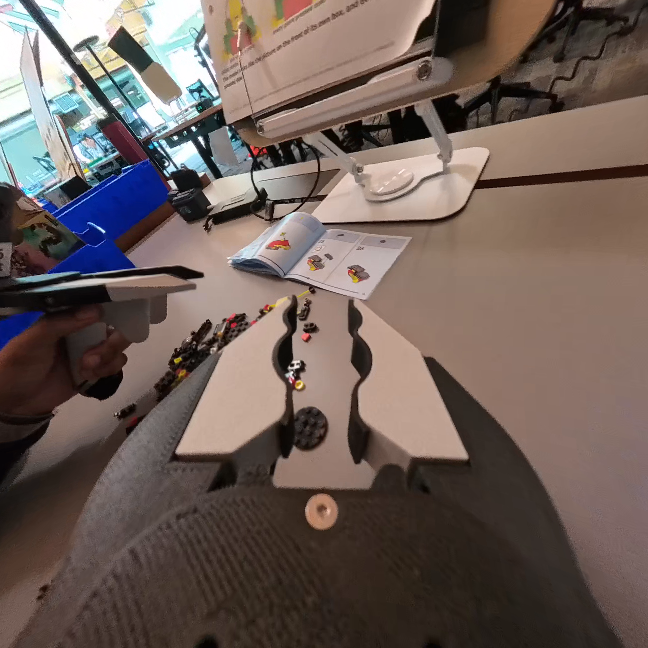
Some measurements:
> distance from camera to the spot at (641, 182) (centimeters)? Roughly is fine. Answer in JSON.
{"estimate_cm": 24}
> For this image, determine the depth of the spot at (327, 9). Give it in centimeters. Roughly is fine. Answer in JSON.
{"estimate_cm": 23}
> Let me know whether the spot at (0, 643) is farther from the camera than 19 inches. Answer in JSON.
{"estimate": false}
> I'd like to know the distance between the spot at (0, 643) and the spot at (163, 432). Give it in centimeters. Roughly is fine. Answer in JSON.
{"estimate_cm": 31}
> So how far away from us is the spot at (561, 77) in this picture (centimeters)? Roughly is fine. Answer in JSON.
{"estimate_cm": 193}
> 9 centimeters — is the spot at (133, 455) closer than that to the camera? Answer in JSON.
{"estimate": true}
